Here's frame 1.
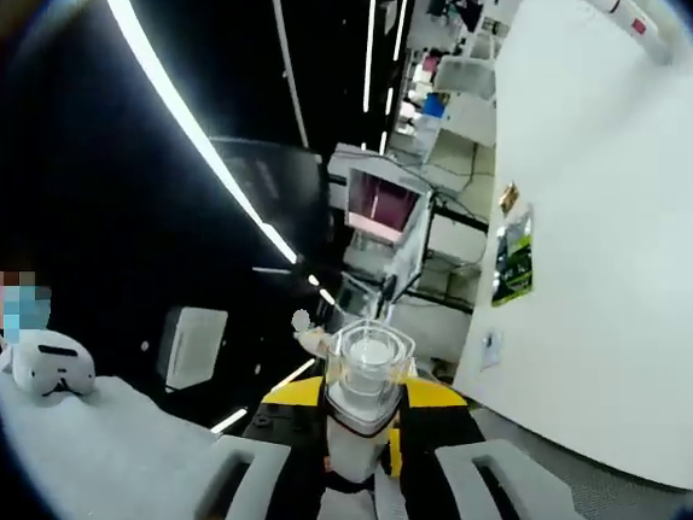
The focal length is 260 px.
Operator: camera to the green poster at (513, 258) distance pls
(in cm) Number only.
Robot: 34.3
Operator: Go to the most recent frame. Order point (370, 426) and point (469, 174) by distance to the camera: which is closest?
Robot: point (370, 426)
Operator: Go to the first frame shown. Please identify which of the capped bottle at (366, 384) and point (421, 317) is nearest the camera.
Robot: capped bottle at (366, 384)
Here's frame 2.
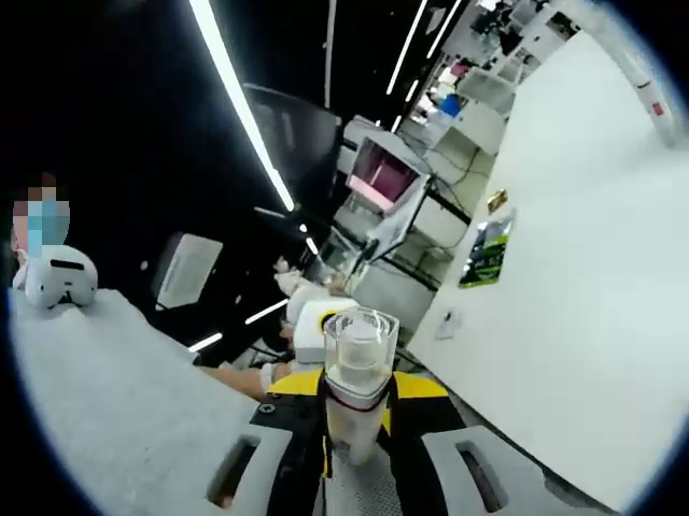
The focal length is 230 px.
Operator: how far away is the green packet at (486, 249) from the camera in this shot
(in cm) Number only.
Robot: 37.2
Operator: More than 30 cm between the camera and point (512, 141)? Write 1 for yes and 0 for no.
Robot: 1
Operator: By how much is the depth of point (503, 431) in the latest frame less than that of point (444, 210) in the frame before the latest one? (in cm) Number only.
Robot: 68.1
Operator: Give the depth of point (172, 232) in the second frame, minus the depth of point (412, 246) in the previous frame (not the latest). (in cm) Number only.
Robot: 120.5
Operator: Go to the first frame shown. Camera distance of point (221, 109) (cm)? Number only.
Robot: 198.7
